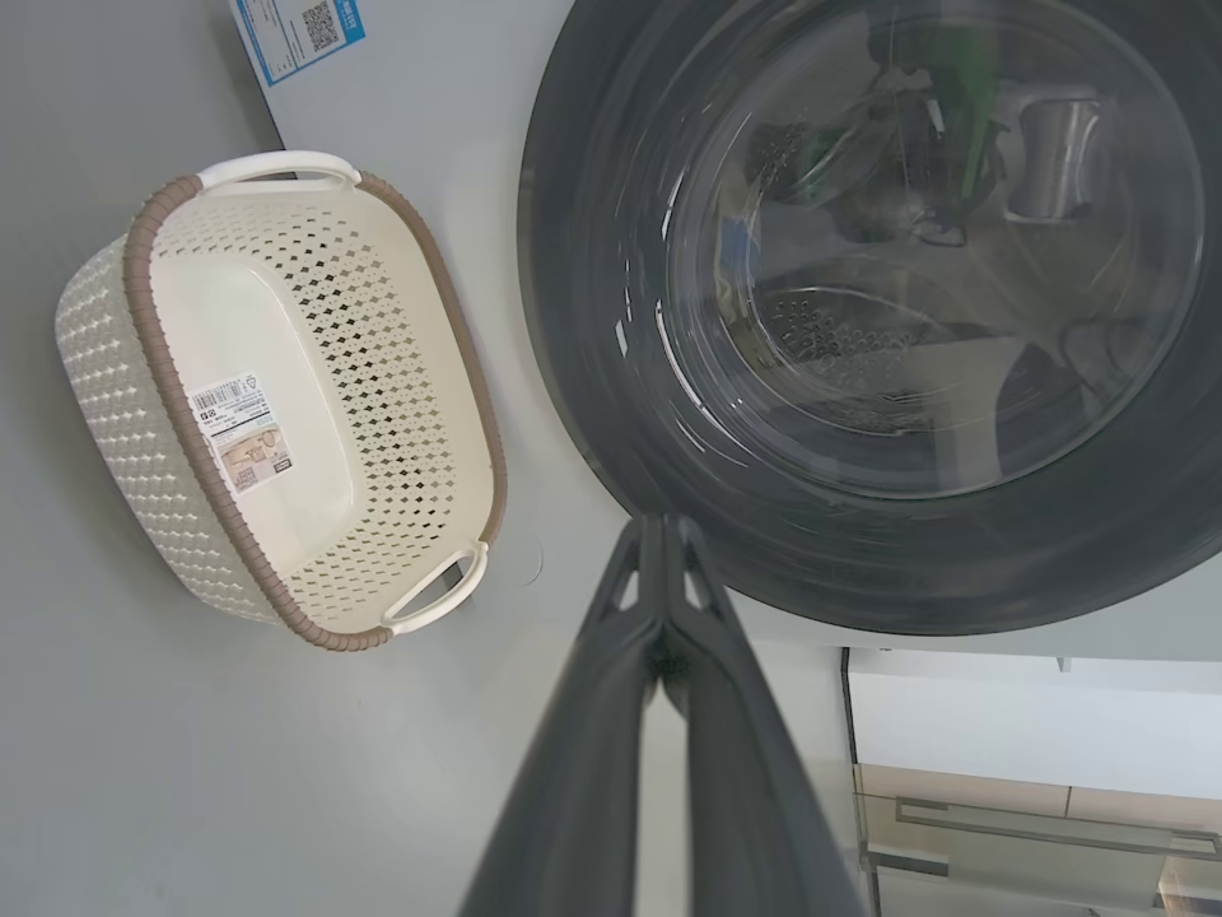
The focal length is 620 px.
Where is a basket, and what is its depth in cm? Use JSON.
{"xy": [261, 333], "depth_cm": 48.2}
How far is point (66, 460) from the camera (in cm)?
37.6
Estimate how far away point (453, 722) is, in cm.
65.9
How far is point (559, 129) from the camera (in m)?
0.362
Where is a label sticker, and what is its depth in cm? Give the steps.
Location: (238, 424)
Opposite edges: (219, 384), (264, 480)
Size in the image = sqrt((264 - 219)^2 + (480 - 384)^2) = 106 px
True size: about 8.1 cm
Distance = focal length * true size / size in the image = 620 * 8.1 / 106 = 47.4 cm
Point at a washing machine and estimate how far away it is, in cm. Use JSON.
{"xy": [992, 199], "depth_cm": 35.1}
